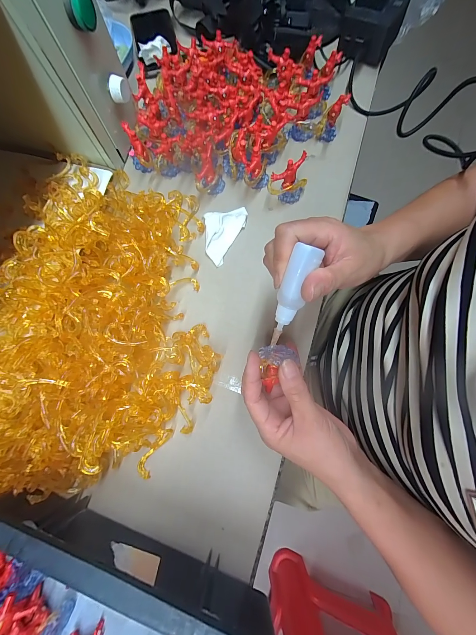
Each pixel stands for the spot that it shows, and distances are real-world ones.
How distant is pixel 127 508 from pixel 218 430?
4.78 inches

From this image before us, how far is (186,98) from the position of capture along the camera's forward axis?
1.186ft

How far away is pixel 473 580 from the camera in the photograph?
220mm

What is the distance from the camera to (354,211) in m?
1.07

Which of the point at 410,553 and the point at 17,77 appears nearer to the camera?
the point at 410,553

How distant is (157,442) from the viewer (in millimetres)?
282

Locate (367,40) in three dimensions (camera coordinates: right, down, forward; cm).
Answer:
(19.2, -41.0, 38.2)

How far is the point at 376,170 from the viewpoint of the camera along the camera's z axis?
1.00m

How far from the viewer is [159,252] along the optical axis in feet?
1.02

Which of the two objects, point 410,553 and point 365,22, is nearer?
point 410,553

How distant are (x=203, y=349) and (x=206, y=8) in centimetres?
52.9

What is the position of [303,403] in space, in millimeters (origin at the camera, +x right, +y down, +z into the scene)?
(56, 73, 219)

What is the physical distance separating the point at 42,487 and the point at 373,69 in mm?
708

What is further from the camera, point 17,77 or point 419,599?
point 17,77

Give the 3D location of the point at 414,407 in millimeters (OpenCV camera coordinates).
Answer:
(143, 73, 209)

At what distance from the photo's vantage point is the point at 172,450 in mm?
288

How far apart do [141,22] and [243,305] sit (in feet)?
1.81

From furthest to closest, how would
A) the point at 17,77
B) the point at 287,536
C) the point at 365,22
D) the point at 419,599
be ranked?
the point at 287,536, the point at 365,22, the point at 17,77, the point at 419,599

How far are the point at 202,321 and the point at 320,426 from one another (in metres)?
0.17

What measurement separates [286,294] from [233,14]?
443 mm

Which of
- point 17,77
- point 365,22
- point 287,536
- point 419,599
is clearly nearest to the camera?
point 419,599

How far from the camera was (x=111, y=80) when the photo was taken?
12.04 inches

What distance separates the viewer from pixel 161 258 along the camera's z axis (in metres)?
0.31
